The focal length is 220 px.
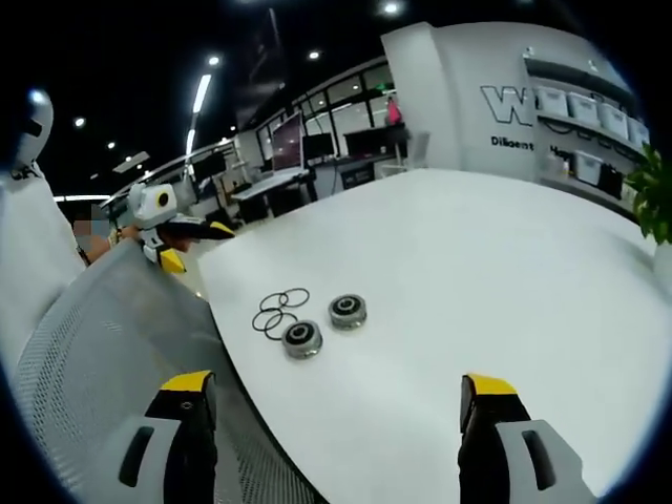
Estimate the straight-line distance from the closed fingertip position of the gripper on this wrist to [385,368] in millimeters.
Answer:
75

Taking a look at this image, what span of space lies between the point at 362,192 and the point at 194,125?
14.780ft

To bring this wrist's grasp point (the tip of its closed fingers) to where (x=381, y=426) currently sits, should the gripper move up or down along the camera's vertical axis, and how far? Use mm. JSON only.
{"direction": "down", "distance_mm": 60}

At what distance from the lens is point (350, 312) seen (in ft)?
0.75

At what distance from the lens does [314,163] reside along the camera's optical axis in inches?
103.70

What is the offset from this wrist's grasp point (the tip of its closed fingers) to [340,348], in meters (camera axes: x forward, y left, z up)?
(0.088, 0.002, -0.020)

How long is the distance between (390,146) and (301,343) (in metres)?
2.62

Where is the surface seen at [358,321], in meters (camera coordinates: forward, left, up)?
(0.231, -0.021, -0.059)

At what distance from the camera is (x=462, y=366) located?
0.16 meters

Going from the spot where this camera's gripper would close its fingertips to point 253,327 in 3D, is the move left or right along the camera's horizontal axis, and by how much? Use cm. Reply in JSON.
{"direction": "left", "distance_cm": 11.3}

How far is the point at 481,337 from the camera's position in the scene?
180mm

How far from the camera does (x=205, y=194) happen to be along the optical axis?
10.647 ft

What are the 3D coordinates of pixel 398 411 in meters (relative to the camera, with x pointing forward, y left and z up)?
(0.144, -0.047, -0.114)

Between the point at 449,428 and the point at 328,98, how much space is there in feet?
15.44

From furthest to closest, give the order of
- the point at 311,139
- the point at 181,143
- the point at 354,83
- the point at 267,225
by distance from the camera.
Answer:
the point at 181,143 → the point at 354,83 → the point at 311,139 → the point at 267,225

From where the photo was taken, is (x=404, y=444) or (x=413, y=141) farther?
(x=413, y=141)

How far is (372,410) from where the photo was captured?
150mm

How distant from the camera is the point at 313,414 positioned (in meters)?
0.15

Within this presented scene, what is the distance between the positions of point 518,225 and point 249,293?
54.7 cm

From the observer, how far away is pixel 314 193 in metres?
0.91

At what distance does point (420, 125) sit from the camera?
74.28 inches

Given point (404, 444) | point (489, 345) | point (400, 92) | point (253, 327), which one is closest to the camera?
point (404, 444)

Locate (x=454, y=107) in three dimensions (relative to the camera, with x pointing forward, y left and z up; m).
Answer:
(1.582, -1.160, 1.602)

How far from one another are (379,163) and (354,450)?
250.1 centimetres

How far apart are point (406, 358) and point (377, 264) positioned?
0.571ft

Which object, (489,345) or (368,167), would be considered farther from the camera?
(368,167)

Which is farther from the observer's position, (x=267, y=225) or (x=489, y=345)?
(x=267, y=225)
